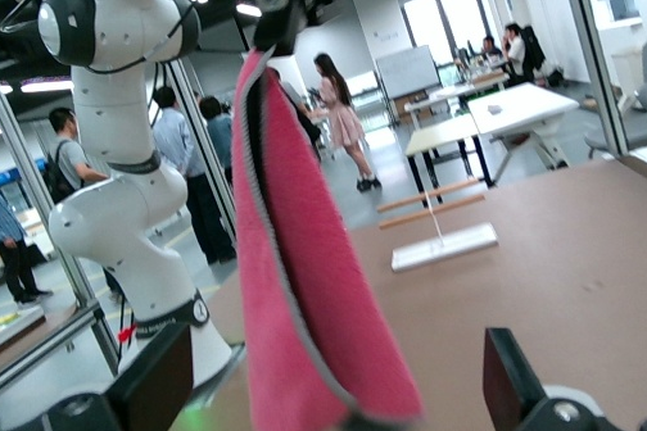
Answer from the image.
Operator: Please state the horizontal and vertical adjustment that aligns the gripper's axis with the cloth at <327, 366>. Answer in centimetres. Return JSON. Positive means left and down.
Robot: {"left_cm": 1.3, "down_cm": 6.1}
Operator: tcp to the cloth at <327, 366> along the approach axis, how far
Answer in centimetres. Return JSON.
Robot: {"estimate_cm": 8.8}
